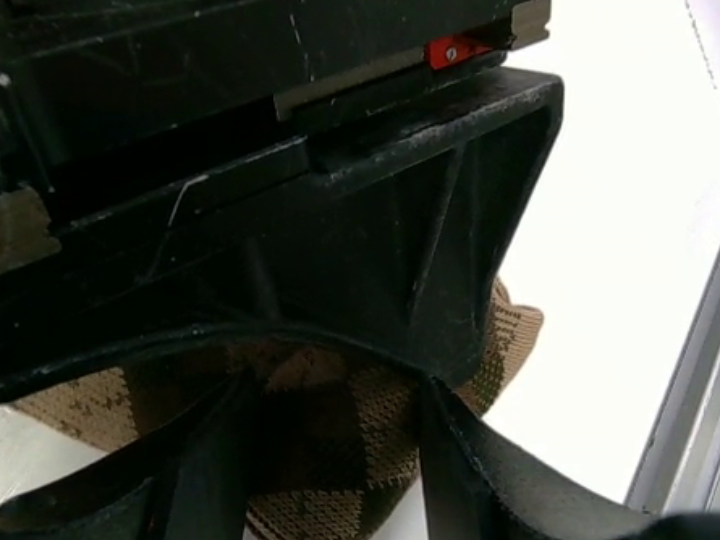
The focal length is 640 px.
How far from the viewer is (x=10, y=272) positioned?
64mm

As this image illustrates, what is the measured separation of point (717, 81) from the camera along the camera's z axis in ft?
0.936

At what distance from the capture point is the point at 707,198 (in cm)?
26.5

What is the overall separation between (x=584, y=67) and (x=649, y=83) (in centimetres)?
3.5

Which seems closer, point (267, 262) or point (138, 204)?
point (138, 204)

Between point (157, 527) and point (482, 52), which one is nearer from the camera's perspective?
point (157, 527)

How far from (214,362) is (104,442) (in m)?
0.031

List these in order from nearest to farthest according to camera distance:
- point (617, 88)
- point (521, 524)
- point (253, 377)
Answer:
point (521, 524), point (253, 377), point (617, 88)

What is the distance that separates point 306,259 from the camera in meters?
0.099

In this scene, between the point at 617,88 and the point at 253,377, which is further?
the point at 617,88

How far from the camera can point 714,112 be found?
0.280m

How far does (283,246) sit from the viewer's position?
0.095 meters

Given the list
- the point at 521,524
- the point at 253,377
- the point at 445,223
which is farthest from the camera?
the point at 253,377

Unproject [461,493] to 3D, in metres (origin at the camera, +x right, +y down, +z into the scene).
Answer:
(0.014, 0.030, 0.083)

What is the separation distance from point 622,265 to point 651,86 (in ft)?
0.272

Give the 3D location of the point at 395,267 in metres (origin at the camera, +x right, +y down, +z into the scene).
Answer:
(0.006, 0.000, 0.115)

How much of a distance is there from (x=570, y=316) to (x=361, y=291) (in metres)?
0.133

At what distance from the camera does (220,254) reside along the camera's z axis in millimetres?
86

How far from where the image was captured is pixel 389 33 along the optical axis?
0.082 m

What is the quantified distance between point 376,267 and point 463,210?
22 millimetres

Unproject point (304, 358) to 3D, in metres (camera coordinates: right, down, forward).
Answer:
(-0.014, 0.022, 0.155)

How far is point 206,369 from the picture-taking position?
15.3 centimetres

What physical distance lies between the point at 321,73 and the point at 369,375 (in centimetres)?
8.9
